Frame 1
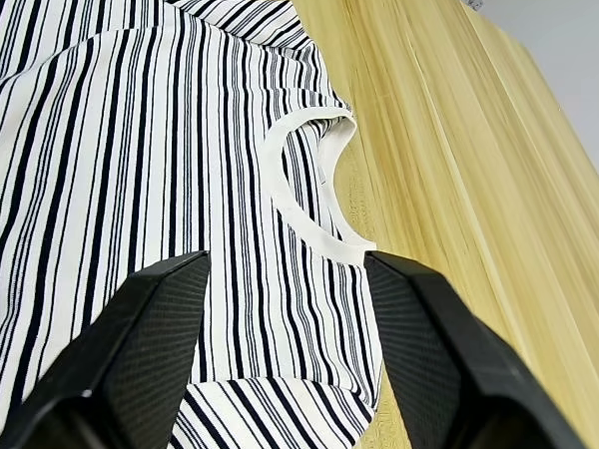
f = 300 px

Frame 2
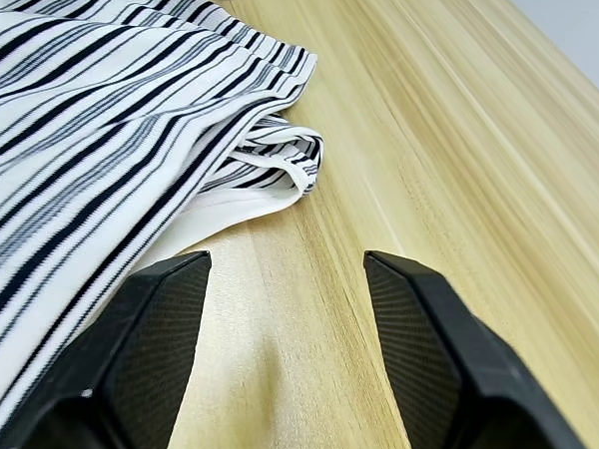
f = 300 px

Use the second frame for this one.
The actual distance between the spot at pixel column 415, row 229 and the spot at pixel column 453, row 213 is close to 5 centimetres.
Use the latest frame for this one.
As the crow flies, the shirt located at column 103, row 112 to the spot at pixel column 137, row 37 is 8 centimetres.
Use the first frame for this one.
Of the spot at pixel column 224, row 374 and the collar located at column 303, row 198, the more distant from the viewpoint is the collar located at column 303, row 198.
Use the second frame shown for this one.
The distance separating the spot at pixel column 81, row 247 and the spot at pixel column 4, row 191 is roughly 4 centimetres.
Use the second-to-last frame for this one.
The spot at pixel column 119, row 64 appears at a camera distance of 21 centimetres.
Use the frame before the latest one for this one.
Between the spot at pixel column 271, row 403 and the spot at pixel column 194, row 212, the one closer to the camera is the spot at pixel column 271, row 403.
